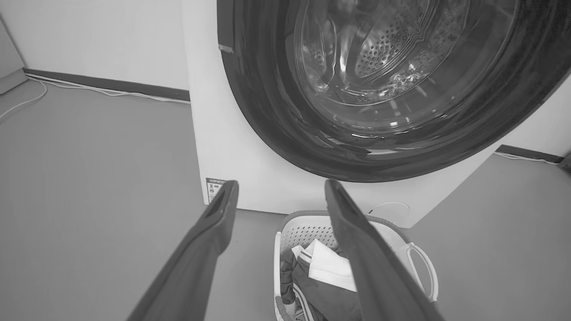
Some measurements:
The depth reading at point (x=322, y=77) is 0.37 m.
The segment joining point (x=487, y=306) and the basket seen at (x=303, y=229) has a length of 0.52 m.
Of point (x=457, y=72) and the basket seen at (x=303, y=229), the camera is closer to point (x=457, y=72).
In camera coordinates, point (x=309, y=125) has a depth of 0.39 m.
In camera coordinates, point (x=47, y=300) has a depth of 0.39 m.
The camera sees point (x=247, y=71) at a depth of 0.32 m.
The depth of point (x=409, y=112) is 0.39 m.
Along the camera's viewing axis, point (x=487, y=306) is 0.52 m out.
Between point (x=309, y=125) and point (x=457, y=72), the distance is 0.25 m.
